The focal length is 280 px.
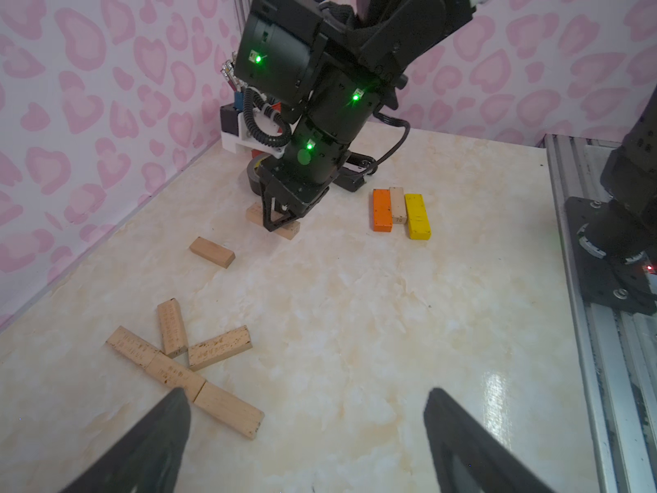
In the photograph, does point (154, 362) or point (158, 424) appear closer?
point (158, 424)

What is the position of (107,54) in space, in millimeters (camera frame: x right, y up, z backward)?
(-364, 297, -423)

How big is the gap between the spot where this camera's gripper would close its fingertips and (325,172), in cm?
21.2

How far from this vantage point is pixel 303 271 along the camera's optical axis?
0.42 m

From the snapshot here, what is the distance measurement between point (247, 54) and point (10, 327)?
0.49m

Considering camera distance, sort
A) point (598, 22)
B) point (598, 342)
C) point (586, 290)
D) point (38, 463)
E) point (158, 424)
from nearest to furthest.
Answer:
point (158, 424), point (38, 463), point (598, 342), point (586, 290), point (598, 22)

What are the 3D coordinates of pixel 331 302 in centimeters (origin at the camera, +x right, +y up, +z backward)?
(0.2, -7.3, -38.5)

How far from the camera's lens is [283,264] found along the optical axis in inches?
16.78

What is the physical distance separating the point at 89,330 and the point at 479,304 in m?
0.53

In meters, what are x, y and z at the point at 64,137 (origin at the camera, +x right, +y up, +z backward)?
(-0.412, 0.160, -0.397)

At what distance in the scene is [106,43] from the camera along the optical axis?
418mm

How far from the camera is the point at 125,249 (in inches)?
17.53

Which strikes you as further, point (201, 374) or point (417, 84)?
point (417, 84)

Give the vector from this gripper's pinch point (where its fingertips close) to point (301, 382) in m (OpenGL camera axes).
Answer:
(-0.025, -0.098, -0.225)

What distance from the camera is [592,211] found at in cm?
47.0

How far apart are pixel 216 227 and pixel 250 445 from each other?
320 mm

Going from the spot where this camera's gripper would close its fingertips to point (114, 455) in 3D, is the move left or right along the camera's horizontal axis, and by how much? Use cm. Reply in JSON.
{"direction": "left", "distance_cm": 4.4}

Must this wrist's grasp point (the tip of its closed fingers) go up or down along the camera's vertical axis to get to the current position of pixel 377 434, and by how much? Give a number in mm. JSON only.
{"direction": "down", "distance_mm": 132}

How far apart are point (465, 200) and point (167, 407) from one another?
53.1 centimetres

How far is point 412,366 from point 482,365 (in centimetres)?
7.9

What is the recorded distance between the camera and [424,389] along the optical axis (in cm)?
31.9

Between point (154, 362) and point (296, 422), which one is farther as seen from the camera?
point (154, 362)

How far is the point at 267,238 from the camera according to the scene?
1.507 feet

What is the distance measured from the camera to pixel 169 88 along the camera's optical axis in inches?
21.16

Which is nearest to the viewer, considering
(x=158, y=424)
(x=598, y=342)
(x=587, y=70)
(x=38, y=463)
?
(x=158, y=424)

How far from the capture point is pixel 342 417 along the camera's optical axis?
0.30m

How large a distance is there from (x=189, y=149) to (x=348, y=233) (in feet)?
1.43
